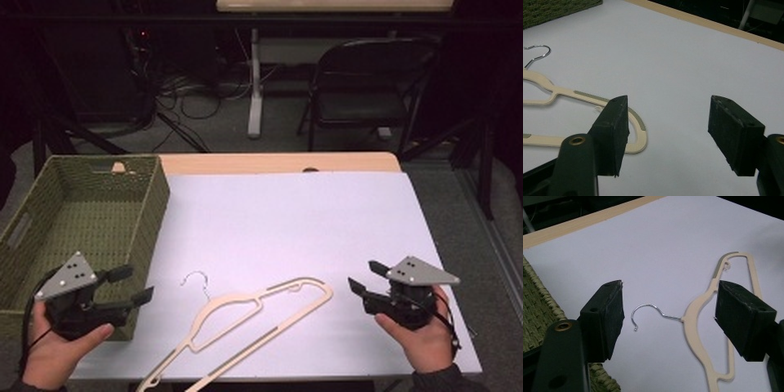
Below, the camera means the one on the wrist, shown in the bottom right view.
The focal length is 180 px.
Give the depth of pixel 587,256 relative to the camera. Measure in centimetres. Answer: roughly 37.4 centimetres
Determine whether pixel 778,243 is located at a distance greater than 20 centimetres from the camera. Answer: yes
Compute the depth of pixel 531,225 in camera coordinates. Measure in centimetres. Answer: roughly 140.8 centimetres
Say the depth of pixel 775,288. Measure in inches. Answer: roughly 13.1 inches
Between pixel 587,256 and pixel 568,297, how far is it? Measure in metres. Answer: roughly 0.114 metres
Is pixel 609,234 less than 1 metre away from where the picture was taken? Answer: yes
